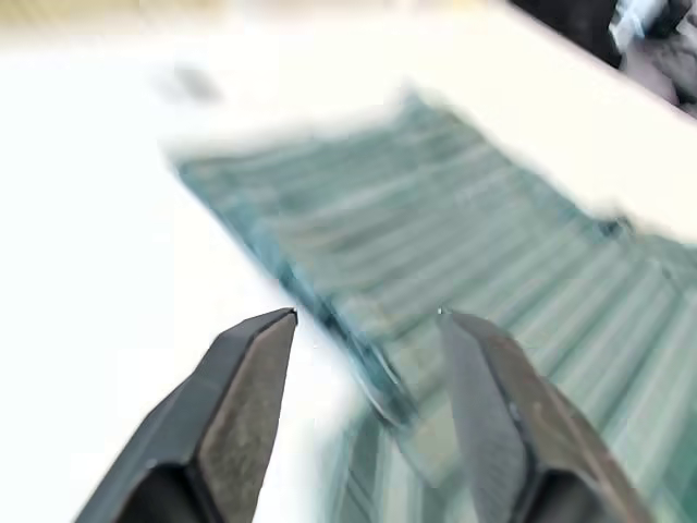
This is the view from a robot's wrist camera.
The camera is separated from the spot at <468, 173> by 327mm.
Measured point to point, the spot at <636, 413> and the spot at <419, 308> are 150mm apart.
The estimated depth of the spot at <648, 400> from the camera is 215mm.
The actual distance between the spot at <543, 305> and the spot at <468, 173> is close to 152mm.
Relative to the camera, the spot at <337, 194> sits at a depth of 269mm.
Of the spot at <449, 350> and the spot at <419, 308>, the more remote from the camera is the spot at <419, 308>.
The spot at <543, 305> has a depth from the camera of 246mm.
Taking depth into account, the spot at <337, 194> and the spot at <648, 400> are 261mm apart.
